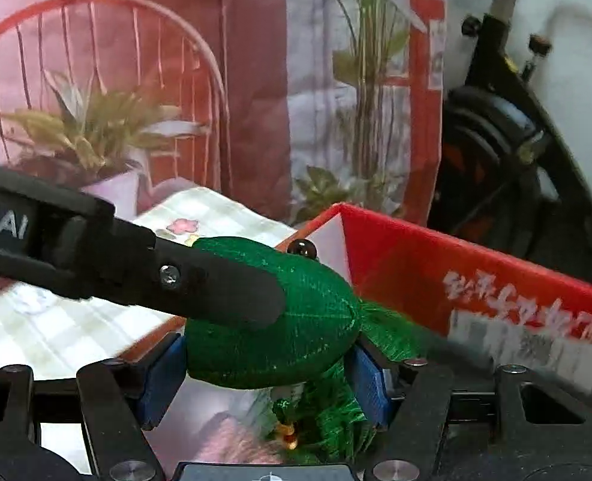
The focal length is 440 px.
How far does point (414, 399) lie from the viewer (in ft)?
0.262

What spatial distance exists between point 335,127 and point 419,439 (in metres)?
0.744

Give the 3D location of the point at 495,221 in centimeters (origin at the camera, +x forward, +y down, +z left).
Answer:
(99.6, -4.5, -47.8)

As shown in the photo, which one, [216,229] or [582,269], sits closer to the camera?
[216,229]

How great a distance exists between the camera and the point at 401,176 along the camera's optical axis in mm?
914

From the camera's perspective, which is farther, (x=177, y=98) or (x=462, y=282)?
(x=177, y=98)

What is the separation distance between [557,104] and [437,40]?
17.95 inches

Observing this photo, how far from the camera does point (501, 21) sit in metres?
0.813

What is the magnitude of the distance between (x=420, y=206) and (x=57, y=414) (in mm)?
987

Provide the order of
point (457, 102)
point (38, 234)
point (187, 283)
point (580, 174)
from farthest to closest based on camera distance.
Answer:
point (457, 102) → point (580, 174) → point (187, 283) → point (38, 234)

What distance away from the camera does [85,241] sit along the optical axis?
74 mm

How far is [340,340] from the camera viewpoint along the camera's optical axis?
12.2cm

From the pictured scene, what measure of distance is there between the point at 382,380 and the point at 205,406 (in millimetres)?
167

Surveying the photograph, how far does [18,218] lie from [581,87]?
4.074ft

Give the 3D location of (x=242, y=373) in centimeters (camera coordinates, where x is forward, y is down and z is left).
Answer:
(12.0, 3.7, 1.5)

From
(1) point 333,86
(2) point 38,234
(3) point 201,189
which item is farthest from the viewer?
(1) point 333,86

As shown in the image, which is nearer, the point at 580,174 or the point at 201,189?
the point at 201,189

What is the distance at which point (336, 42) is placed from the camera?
69.6 cm

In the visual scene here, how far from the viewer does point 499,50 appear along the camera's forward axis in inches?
33.26

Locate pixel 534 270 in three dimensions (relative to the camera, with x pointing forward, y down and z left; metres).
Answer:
(0.254, 0.019, -0.150)

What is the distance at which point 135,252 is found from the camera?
8.9 centimetres

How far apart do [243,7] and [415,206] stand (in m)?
0.595

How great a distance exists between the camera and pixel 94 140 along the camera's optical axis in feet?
1.750
